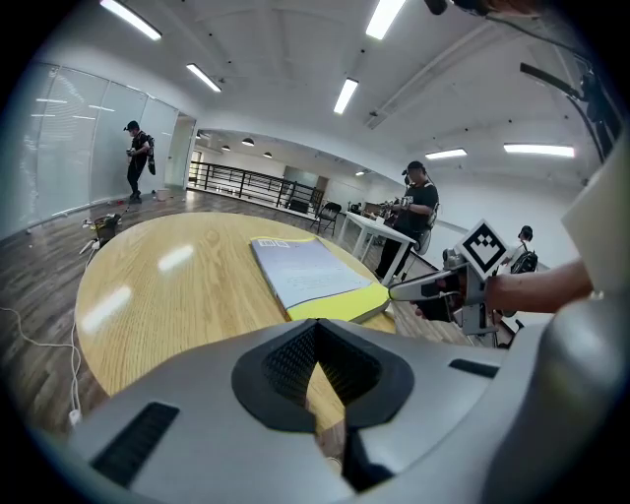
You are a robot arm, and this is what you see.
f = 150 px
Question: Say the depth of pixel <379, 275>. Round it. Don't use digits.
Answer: Two hundred sixteen centimetres

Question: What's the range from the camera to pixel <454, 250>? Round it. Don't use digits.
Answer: Twenty centimetres

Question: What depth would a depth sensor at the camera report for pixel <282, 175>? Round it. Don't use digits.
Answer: Four hundred ninety-four centimetres

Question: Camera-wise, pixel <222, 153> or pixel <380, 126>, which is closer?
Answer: Pixel <380, 126>

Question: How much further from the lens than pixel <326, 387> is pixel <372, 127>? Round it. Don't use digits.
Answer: Three hundred forty-three centimetres

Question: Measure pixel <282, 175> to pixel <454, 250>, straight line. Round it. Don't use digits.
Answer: Five hundred sixty-one centimetres

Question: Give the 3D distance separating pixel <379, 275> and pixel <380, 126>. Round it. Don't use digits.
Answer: Four hundred thirty-one centimetres

